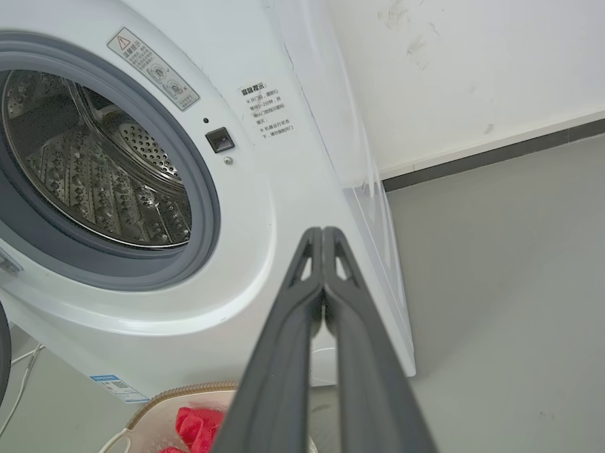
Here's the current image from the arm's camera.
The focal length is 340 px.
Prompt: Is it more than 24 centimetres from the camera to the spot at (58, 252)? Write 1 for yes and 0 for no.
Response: 1

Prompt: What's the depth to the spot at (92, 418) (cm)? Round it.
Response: 79 centimetres

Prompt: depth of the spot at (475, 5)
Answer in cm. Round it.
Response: 70 centimetres

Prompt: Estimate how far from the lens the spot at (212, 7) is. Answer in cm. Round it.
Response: 25 centimetres

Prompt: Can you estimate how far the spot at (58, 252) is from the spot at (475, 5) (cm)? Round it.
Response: 94 centimetres

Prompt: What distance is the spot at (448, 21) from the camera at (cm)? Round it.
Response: 73 centimetres

